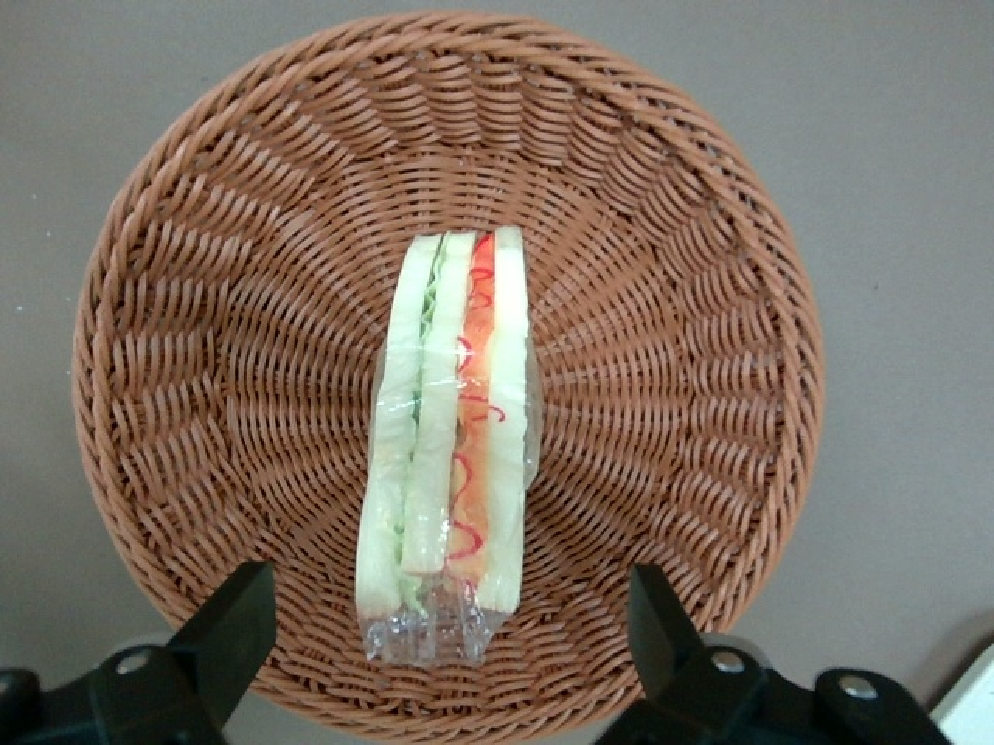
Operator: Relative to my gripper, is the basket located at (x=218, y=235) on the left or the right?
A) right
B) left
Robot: B
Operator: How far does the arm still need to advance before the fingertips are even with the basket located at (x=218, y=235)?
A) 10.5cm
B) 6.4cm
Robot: A
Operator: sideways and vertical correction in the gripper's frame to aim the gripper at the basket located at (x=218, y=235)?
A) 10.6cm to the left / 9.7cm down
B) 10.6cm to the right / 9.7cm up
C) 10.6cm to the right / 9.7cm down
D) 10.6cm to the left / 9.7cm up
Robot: D
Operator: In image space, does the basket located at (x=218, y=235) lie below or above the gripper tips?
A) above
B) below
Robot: A
